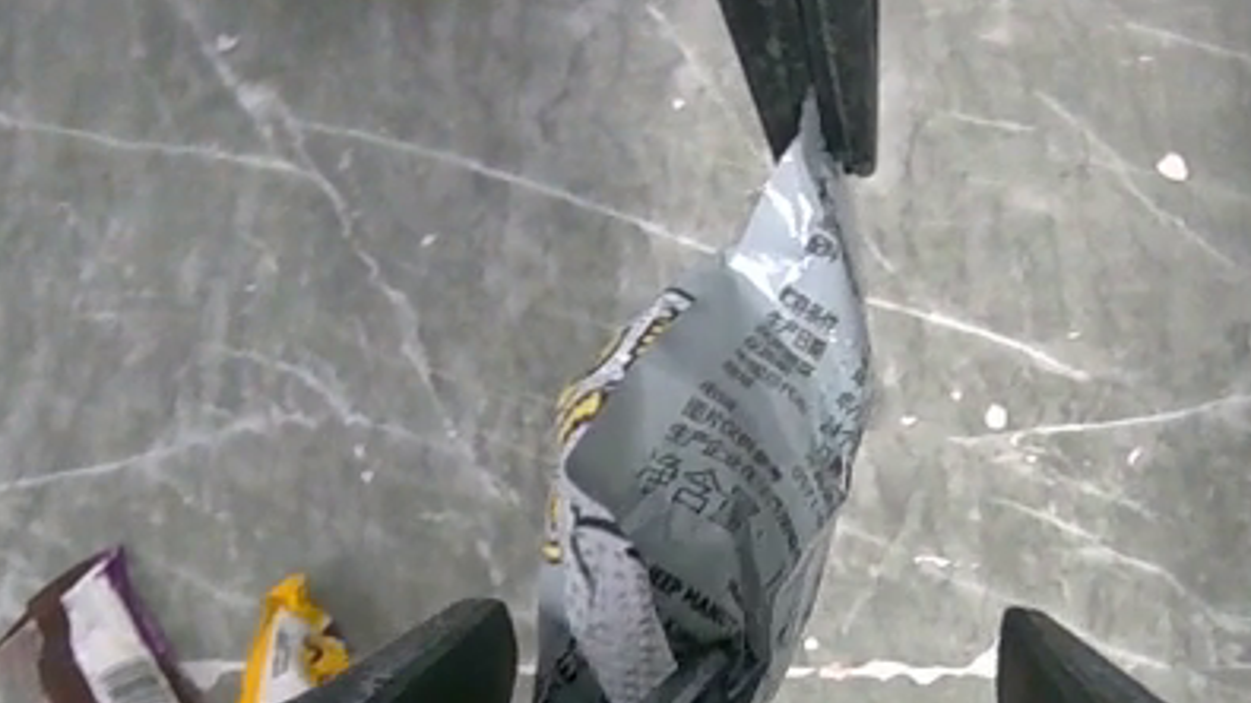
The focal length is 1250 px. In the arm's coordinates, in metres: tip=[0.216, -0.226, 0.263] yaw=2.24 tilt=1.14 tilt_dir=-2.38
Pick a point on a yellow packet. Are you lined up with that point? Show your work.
Yellow packet: at (292, 650)
Where the gripper would land, going straight down: (811, 648)
Error right in the image ~ -0.215 m
Error up in the image ~ 0.033 m
Image right, in the arm's axes = (cos(yaw), sin(yaw)) = (cos(2.24), sin(2.24)) = (-0.620, 0.784)
Image up, in the arm's axes = (-sin(yaw), cos(yaw)) = (-0.784, -0.620)
Move = error right * image right + error up * image up = -0.215 * (-0.620, 0.784) + 0.033 * (-0.784, -0.620) = (0.107, -0.189) m
Target = tip + move = (0.216, -0.226) + (0.107, -0.189) = (0.323, -0.415) m
Distance to move = sqrt(0.107**2 + (-0.189)**2) = 0.217 m
Lined up (within 0.02 m)? 0.217 >= 0.02, so no
